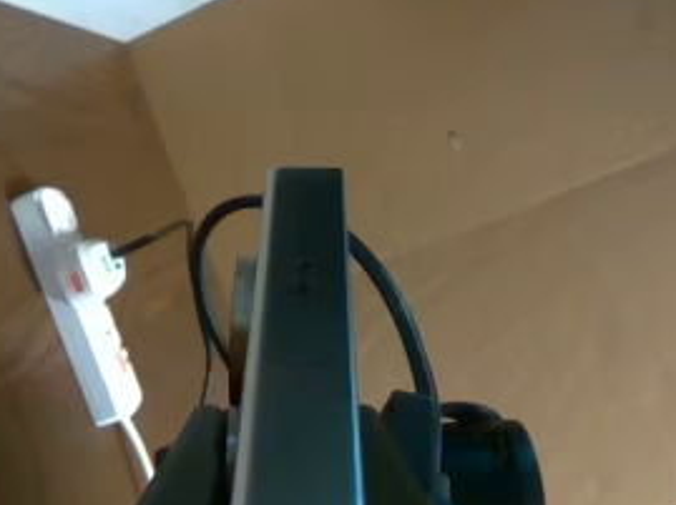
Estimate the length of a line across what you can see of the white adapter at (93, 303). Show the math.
Physical size ~ 20.2 cm
Edges: (49, 190), (134, 407)
Size in the image = sqrt((134 - 49)**2 + (407 - 190)**2) = 233 px
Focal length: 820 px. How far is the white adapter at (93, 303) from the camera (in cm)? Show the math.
Distance from the camera = focal length * physical size / size in the image = 820 * 20.2 / 233 = 71.1 cm
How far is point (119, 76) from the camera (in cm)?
107.2
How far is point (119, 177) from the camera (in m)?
0.94
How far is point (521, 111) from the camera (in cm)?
98.9
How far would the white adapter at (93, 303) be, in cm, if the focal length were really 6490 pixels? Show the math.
Distance from the camera = focal length * physical size / size in the image = 6490 * 20.2 / 233 = 562.7 cm
